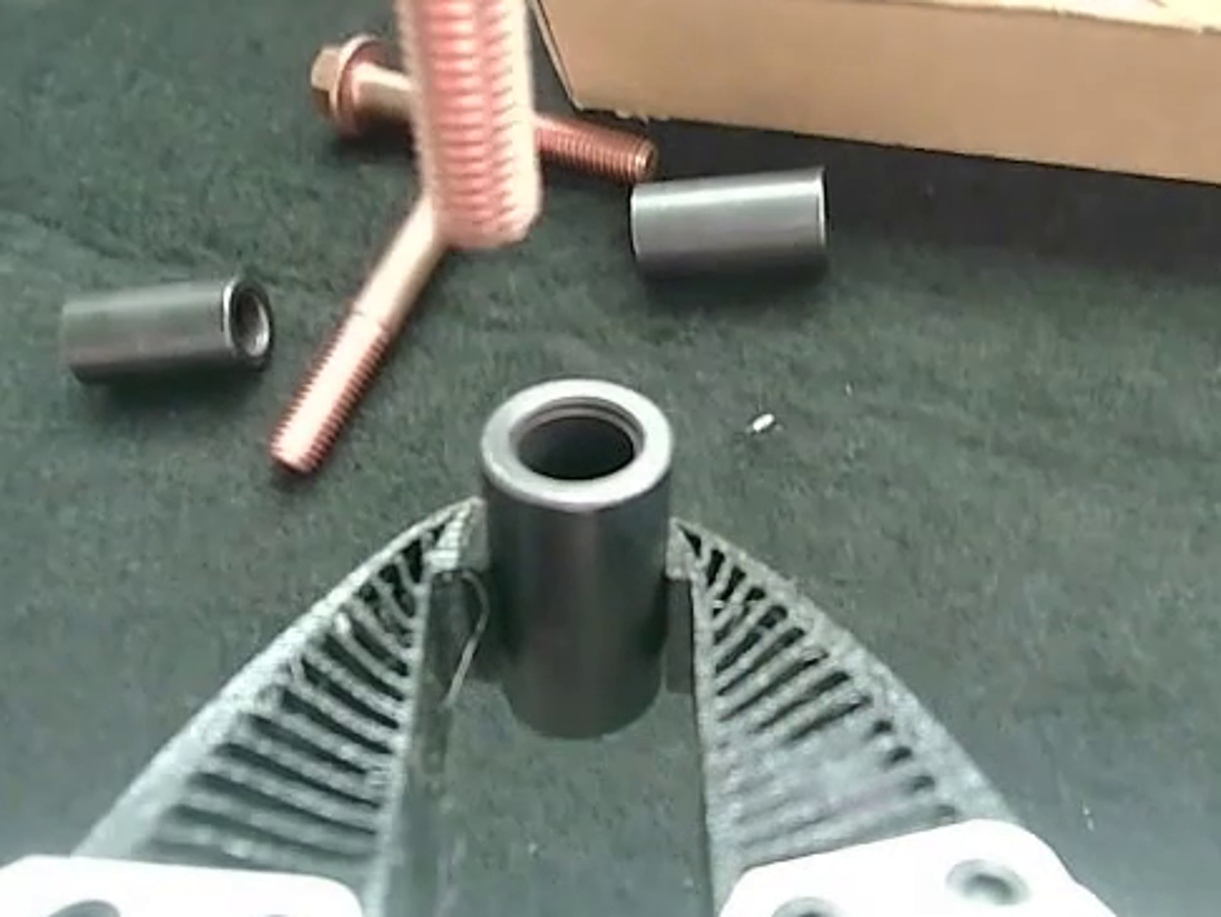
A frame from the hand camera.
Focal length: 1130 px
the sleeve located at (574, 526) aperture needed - 1.8 cm
